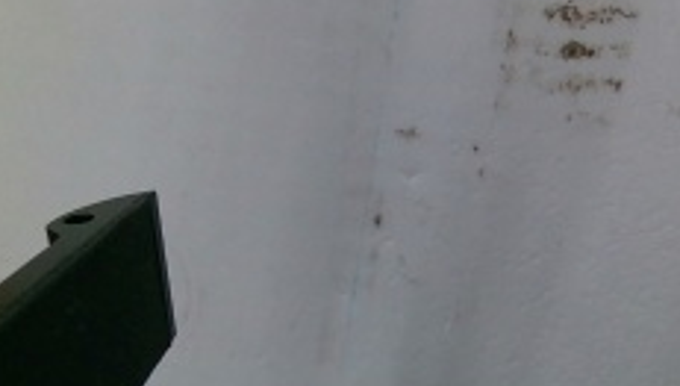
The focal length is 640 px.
| depth to the spot at pixel column 457, row 287 | 8.5 in. |
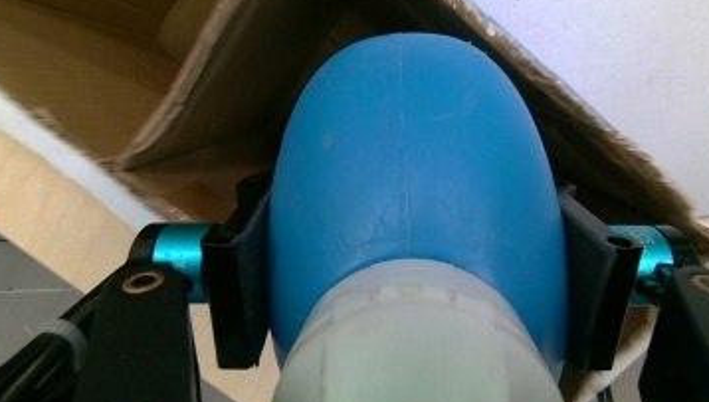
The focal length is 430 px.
| depth to the spot at pixel column 250, row 341 | 3.3 in. |
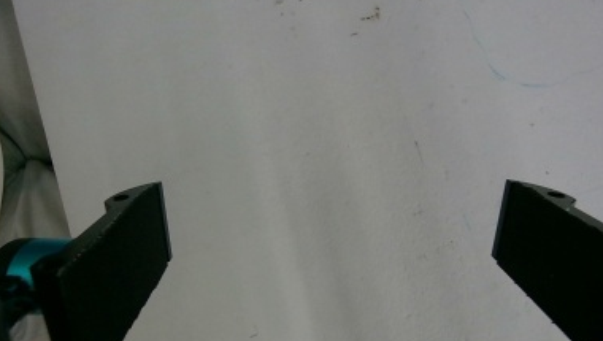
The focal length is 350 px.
| depth to the spot at pixel column 34, row 213 | 12.7 in. |
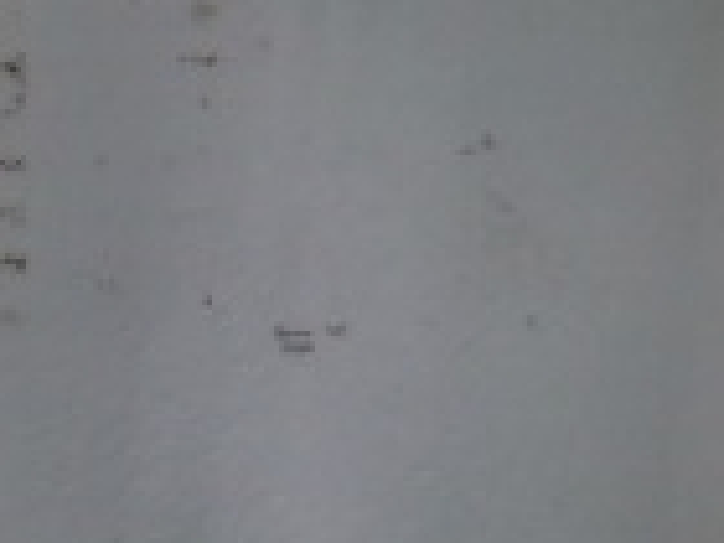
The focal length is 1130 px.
| depth to the spot at pixel column 540, row 240 | 10.3 in. |
